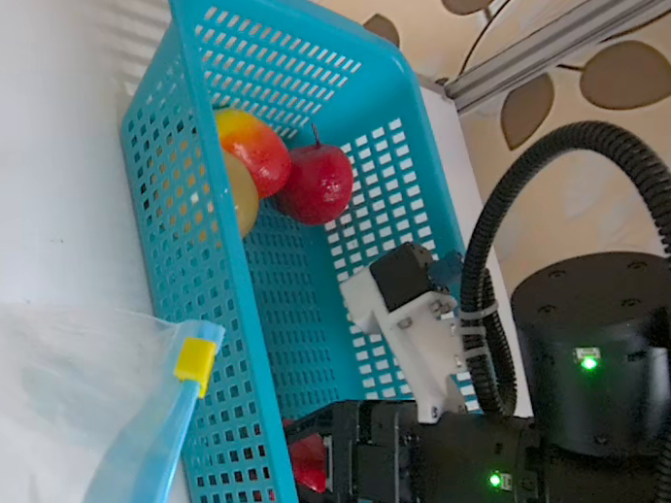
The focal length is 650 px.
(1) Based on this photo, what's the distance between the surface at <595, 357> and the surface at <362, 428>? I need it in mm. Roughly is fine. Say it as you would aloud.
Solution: One hundred seventeen millimetres
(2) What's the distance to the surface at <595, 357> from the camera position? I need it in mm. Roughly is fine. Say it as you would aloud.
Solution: Two hundred sixty-seven millimetres
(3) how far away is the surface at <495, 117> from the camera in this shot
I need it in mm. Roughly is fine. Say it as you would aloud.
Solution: Nine hundred eighty-eight millimetres
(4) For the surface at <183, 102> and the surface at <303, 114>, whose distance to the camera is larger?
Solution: The surface at <303, 114>
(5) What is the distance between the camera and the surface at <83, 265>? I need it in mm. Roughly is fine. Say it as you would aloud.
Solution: Three hundred eighty millimetres
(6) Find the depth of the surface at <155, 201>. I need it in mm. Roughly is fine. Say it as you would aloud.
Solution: Four hundred six millimetres
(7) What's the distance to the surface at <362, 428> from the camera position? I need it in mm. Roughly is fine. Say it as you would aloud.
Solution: Three hundred forty-five millimetres
